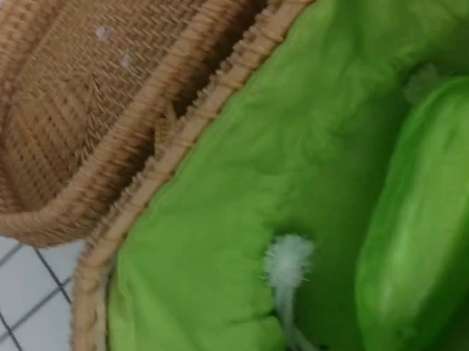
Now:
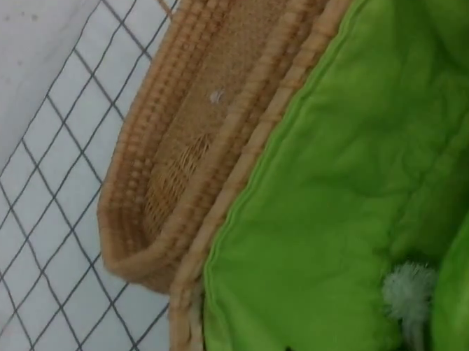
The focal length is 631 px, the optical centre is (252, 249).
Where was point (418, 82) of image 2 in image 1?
[326, 74]
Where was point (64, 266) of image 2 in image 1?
out of view
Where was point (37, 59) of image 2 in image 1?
out of view
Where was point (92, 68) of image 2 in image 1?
out of view
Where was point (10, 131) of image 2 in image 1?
out of view
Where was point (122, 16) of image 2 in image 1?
out of view
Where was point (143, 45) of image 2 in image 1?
out of view
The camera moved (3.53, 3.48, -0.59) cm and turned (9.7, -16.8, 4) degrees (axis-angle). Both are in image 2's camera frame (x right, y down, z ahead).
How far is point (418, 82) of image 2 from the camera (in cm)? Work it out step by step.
Same point in image 1: (326, 74)
Lens distortion: small
Corrected for the turn = (326, 74) rotated by (-9.7, 16.8, -4) degrees = (511, 165)
Parallax in x = 511 − 418 = 93 px
Pixels from centre = 511 − 252 = 259 px
Depth = (focal length × move right − pixels from centre × move ahead) ÷ parallax = (631 × 3.53 − 259 × (-0.59)) ÷ 93 = (2227.43 − (-152.81)) ÷ 93 = 2380.24 ÷ 93 = 25.6 cm
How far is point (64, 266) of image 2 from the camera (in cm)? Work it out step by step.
Same point in image 1: out of view, so can't triangulate
Estimated depth ≈ 49.5 cm
